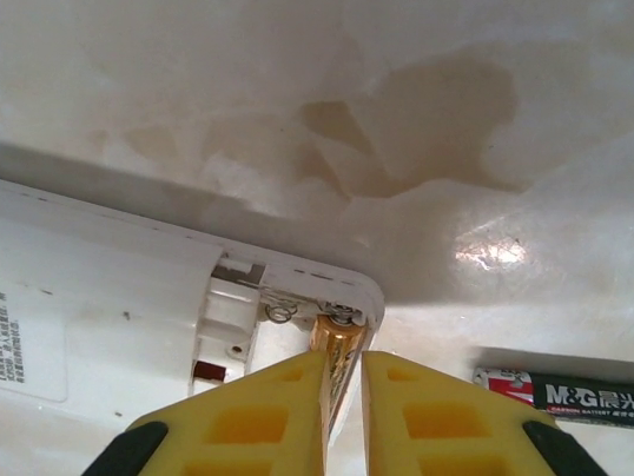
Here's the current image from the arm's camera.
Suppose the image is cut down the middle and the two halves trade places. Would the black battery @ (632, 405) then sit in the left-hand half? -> Yes.
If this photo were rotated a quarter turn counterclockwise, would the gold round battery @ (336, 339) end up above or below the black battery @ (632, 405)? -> Below.
